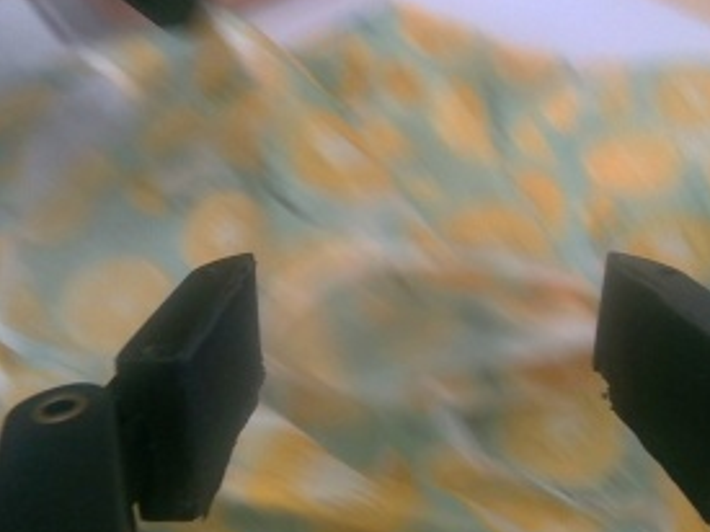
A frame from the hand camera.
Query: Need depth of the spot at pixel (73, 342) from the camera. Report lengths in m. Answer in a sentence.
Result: Looking through the camera, the spot at pixel (73, 342) is about 0.256 m away.
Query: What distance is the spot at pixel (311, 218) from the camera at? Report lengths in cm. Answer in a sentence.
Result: The estimated depth of the spot at pixel (311, 218) from the camera is 28.9 cm.
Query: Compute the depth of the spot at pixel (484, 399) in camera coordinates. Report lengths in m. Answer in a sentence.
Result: The z-distance from the camera to the spot at pixel (484, 399) is 0.224 m.
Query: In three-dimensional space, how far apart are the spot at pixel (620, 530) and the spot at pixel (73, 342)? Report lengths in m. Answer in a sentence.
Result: The 3D distance between the spot at pixel (620, 530) and the spot at pixel (73, 342) comes to 0.233 m.
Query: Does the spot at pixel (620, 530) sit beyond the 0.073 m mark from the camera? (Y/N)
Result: Y.
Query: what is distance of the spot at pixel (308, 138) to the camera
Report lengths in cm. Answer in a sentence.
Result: In camera coordinates, the spot at pixel (308, 138) has a depth of 32.0 cm.
